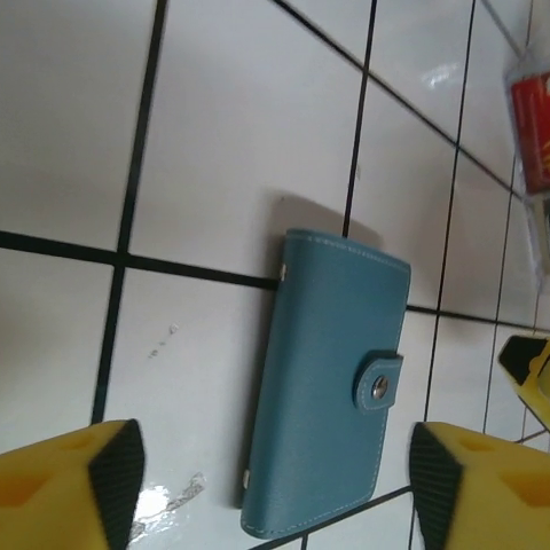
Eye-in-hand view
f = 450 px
Operator: Actual length of the card holder @ (x=334, y=361), please.
Robot: Approx. 10.4 cm.
